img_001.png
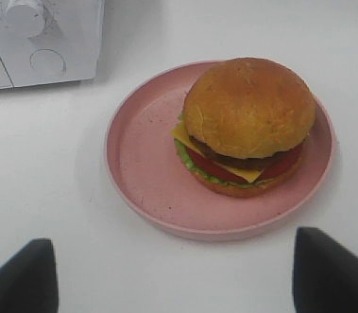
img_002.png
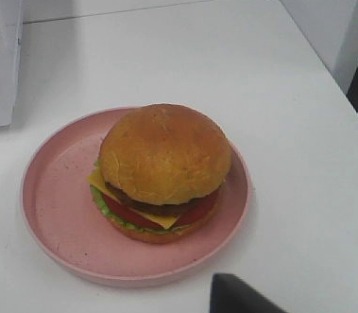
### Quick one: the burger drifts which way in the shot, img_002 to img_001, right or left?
right

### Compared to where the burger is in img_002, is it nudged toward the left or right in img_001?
right

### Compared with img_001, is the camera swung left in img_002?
no

